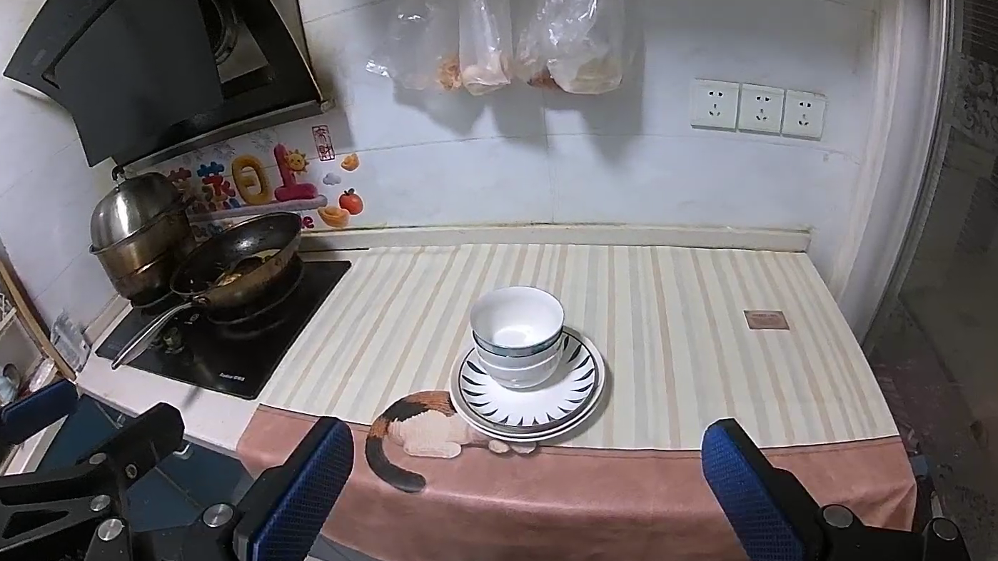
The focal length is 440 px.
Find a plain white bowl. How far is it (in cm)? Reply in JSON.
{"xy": [515, 319], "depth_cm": 61.4}
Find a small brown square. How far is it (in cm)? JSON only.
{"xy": [757, 319], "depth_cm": 69.5}
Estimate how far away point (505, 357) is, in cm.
54.2
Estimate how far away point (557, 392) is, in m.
0.583
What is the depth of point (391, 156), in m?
0.890
